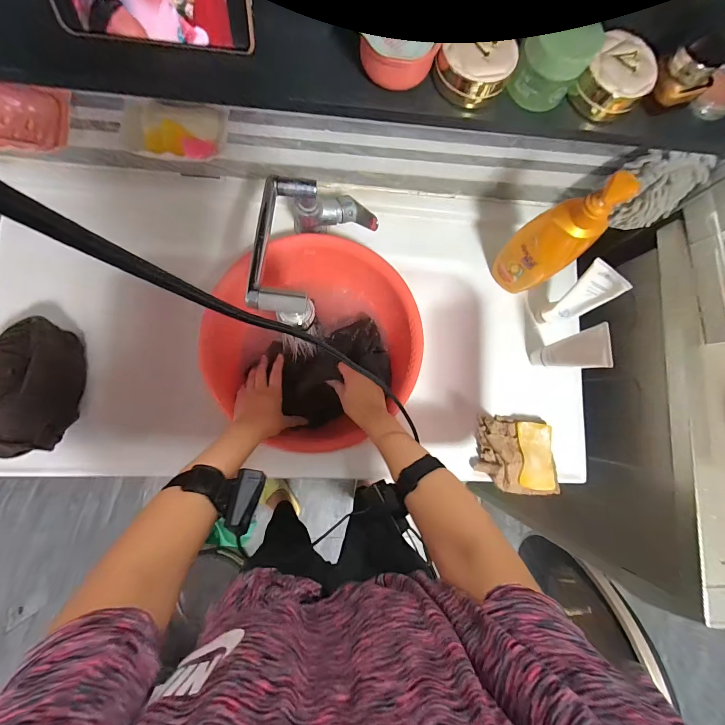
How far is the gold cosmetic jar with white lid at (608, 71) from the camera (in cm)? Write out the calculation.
Opposite edges: (640, 38), (589, 121)
True size ~ 9.7 cm
Size in pixels = sqrt((640 - 589)**2 + (121 - 38)**2) = 97 px
Focal length ~ 340 px
Distance = focal length * true size / size in pixels = 340 * 9.7 / 97 = 34.0 cm
